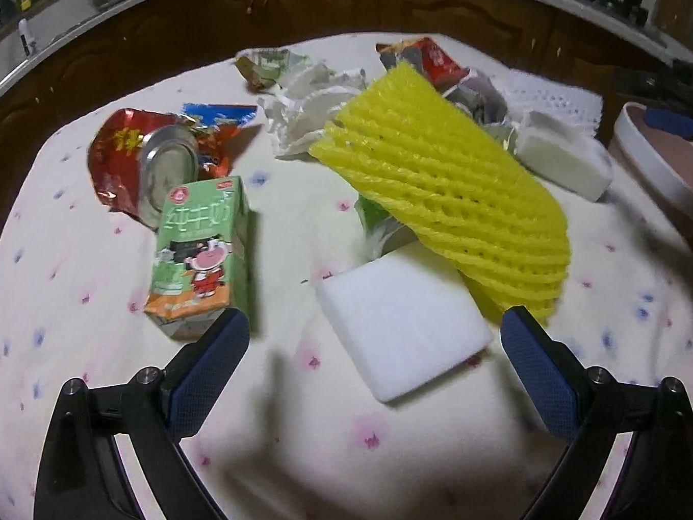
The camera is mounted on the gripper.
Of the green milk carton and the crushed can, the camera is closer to the green milk carton.
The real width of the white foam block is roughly 6 centimeters.
